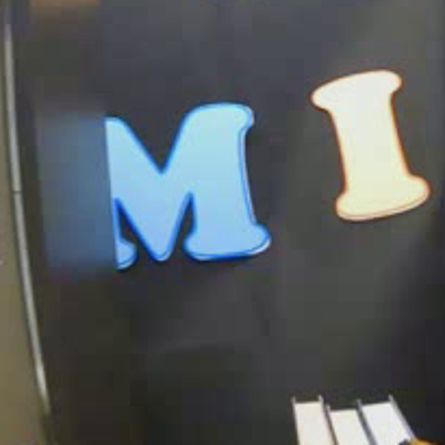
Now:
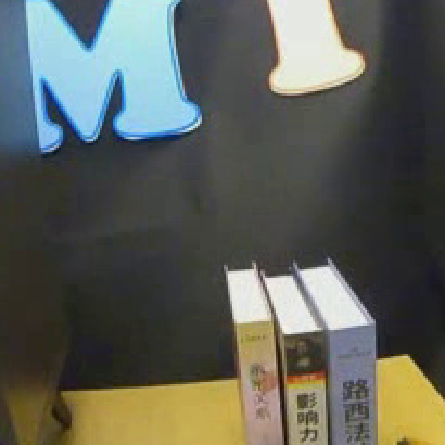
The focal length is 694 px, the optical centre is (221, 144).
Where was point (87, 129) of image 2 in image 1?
[160, 248]
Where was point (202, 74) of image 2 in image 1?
[271, 198]
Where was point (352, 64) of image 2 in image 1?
[416, 190]
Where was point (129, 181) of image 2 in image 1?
[199, 299]
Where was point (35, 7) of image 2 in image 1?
[113, 129]
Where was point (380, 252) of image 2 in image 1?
[439, 374]
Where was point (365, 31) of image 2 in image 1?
[429, 156]
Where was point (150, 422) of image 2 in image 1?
out of view
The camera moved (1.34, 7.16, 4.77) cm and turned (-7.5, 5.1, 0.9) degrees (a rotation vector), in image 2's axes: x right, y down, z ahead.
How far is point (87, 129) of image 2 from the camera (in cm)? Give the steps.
Same point in image 1: (160, 248)
Lens distortion: too large to triangulate
Estimated depth: about 105.9 cm
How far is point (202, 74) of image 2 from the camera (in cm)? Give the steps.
Same point in image 1: (271, 198)
Lens distortion: too large to triangulate
Estimated depth: about 108.5 cm
